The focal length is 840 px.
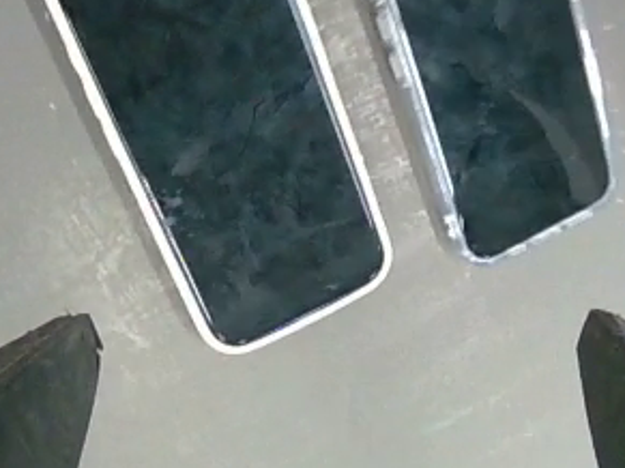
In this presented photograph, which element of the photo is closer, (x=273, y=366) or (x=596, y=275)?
(x=273, y=366)

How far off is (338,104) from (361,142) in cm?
2.5

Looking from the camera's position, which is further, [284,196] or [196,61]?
[284,196]

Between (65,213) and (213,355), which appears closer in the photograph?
(65,213)

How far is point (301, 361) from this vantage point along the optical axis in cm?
32.1

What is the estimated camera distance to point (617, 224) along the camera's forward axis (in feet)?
1.163

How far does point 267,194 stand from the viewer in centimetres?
28.7

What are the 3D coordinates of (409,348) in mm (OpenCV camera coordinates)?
(39, 46, 335)

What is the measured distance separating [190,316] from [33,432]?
0.593ft

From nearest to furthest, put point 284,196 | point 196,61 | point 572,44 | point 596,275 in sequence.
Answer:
point 196,61 → point 284,196 → point 572,44 → point 596,275

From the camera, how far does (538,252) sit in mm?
344

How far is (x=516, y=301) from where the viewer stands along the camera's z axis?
1.139 feet

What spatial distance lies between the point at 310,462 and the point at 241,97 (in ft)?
0.490

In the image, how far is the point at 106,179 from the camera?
280mm

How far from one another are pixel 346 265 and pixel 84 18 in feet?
0.403

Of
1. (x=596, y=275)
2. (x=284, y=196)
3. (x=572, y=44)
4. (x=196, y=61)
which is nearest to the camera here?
(x=196, y=61)

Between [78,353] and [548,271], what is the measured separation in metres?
0.249

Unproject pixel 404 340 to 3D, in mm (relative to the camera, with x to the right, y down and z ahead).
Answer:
(37, 42, 334)

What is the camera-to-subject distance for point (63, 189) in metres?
0.276

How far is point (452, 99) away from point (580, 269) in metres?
0.104

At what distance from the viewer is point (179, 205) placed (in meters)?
0.279

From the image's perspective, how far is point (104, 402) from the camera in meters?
0.299

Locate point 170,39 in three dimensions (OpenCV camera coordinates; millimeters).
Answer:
(-44, -61, 264)
